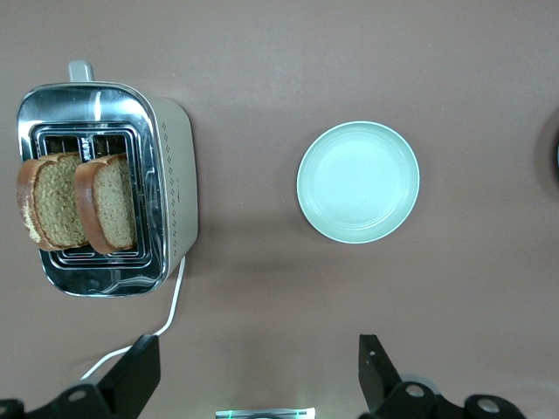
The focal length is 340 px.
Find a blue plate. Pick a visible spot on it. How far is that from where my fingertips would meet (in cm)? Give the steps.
Where the fingertips would meet: pixel (261, 341), depth: about 16.4 cm
Blue plate: pixel (358, 178), depth: about 56.1 cm
Ahead = object depth - fingertip depth = 56.1 - 16.4 = 39.7 cm
Right of the fingertips: about 13.7 cm
Down from the fingertips: about -12.0 cm
Distance = sqrt(ahead^2 + right^2 + down^2) = sqrt(39.7^2 + 13.7^2 + (-12.0)^2) = 43.7 cm
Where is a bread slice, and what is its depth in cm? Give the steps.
Pixel: (45, 178)
Edge pixels: (47, 156), (54, 250)
Apparent span = sqrt((54 - 47)^2 + (250 - 156)^2) = 94 px
Physical span: about 10.0 cm
Distance = focal length * physical span / apparent span = 340 * 10.0 / 94 = 36.2 cm
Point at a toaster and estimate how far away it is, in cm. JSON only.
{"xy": [88, 117], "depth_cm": 36.1}
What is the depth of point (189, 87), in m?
0.529
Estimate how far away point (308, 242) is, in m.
0.590
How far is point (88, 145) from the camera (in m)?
0.369
